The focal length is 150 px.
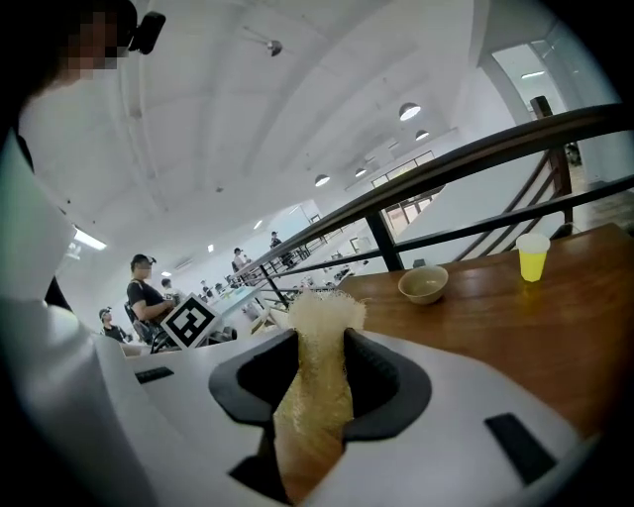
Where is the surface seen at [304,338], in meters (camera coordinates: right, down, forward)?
(-0.010, 0.056, 0.096)

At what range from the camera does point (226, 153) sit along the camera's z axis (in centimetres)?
271.2

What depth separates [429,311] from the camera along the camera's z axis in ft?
0.915

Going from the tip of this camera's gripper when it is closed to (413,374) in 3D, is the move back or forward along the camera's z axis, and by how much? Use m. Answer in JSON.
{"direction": "back", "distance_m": 0.064}

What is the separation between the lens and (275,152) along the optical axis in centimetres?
353.9

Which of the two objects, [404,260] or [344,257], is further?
[344,257]

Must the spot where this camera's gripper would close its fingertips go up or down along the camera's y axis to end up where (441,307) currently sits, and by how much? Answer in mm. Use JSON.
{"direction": "down", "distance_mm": 56}

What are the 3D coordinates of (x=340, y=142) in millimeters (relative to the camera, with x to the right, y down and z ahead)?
(678, -3799, 4176)

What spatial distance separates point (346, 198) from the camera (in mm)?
5716

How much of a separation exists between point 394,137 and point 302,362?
6.384m

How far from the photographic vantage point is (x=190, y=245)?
3723 millimetres

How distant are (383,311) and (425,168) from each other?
424 millimetres

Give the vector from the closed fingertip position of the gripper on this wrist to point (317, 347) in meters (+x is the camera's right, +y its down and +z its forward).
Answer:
(0.006, 0.009, -0.012)

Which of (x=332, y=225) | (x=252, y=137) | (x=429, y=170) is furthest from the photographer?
(x=252, y=137)

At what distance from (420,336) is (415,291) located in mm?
133

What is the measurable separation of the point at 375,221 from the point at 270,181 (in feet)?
15.393

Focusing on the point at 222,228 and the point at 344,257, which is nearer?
the point at 344,257

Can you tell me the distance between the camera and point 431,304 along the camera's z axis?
29.0cm

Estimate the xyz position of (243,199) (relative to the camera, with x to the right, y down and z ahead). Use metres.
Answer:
(-2.312, -1.761, 4.076)

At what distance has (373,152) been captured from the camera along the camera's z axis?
4.826 meters

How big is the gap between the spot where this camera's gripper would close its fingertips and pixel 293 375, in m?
0.036

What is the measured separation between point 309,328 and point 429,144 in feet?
21.858

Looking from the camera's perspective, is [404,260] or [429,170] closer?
[429,170]

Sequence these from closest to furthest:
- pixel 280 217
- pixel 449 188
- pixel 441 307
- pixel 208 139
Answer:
pixel 441 307, pixel 449 188, pixel 208 139, pixel 280 217

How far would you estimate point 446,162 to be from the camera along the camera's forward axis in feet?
0.978

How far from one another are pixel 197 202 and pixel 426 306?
16.637 feet

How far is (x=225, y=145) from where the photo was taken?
2478mm
